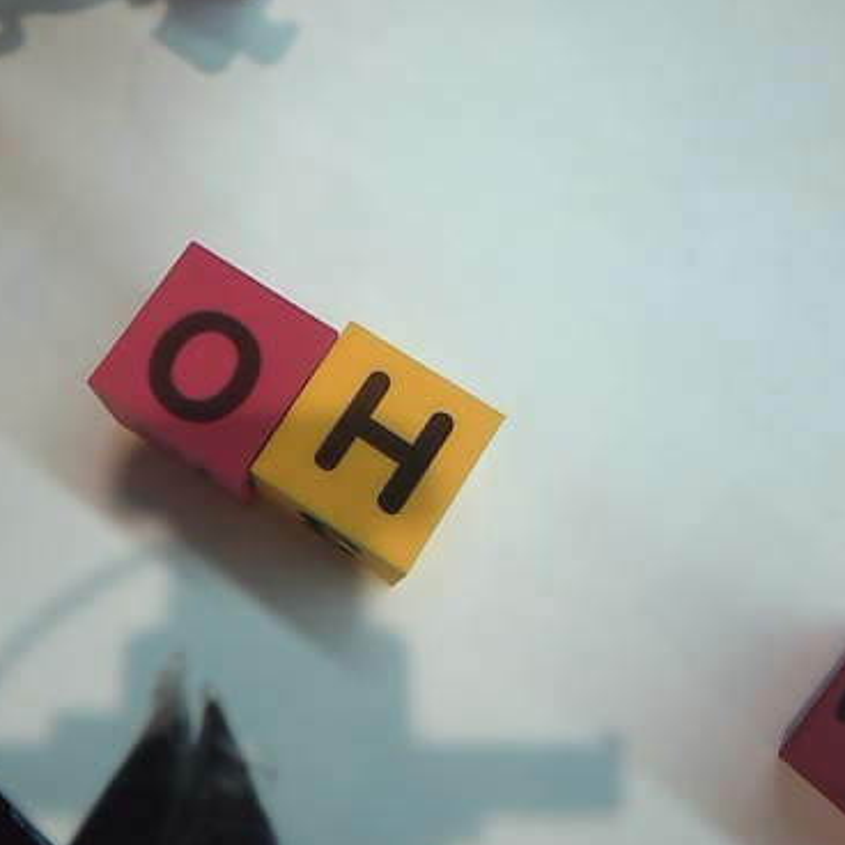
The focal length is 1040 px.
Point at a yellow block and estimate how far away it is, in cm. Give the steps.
Position in the image: (382, 437)
Opposite edges: (321, 532), (427, 368)
Span in the image = sqrt((427 - 321)^2 + (532 - 368)^2) = 195 px
Actual span: about 5.3 cm
Distance from the camera = focal length * actual span / span in the image = 1040 * 5.3 / 195 = 28.3 cm
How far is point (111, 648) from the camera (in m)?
0.310
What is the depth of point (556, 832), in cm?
29.4
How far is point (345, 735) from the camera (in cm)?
30.2
